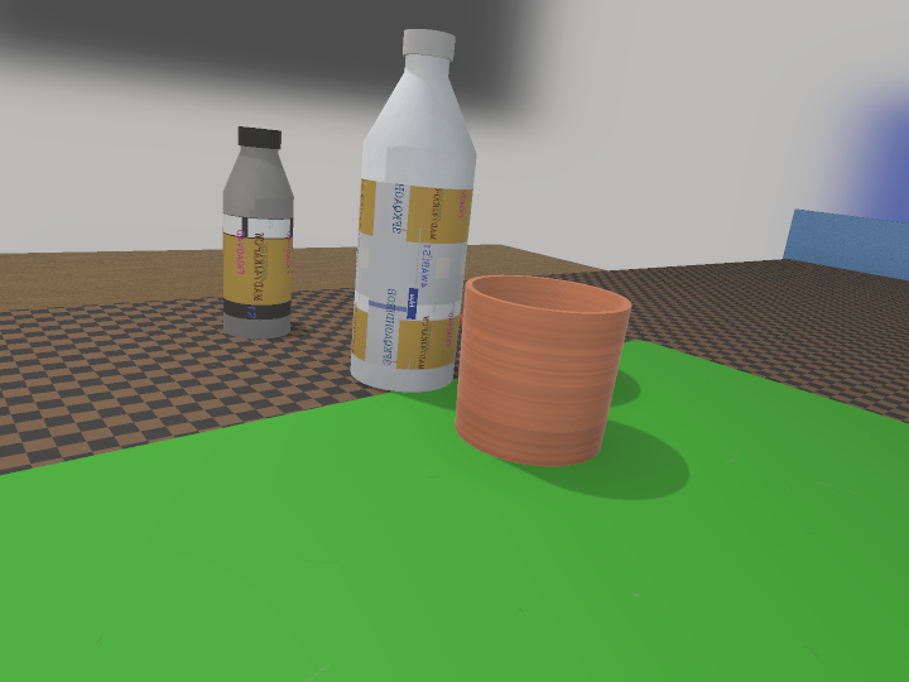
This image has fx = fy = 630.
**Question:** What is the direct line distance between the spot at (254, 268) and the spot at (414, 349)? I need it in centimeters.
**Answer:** about 15 cm

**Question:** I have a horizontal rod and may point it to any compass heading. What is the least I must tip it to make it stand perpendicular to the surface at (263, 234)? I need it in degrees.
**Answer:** about 0°

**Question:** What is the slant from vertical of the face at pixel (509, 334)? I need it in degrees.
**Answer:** about 2°

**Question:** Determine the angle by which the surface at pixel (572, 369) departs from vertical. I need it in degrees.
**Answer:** about 2°

